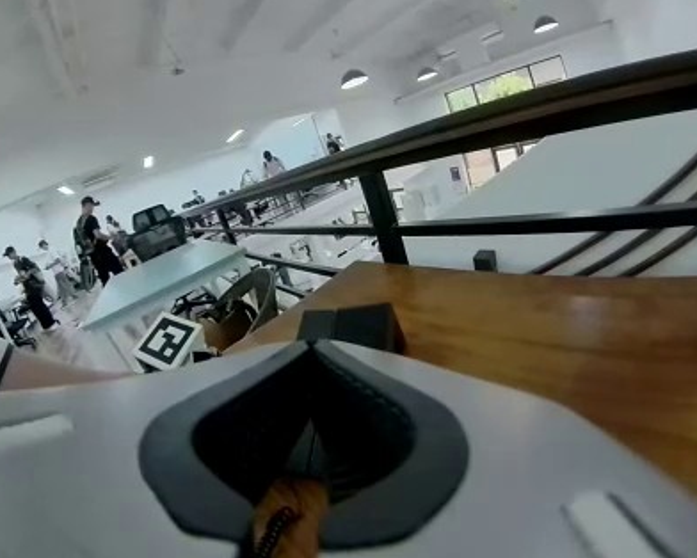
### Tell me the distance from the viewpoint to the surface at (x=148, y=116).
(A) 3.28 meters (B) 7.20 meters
(A)

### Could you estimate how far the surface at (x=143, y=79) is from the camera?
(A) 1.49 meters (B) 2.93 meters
(B)

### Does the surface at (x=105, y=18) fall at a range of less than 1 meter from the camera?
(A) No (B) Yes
(A)

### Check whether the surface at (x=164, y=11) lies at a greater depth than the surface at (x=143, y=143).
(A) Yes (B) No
(B)

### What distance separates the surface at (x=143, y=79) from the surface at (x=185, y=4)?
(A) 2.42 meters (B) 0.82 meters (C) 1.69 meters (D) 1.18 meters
(C)

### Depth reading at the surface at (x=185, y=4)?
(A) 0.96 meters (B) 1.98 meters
(B)

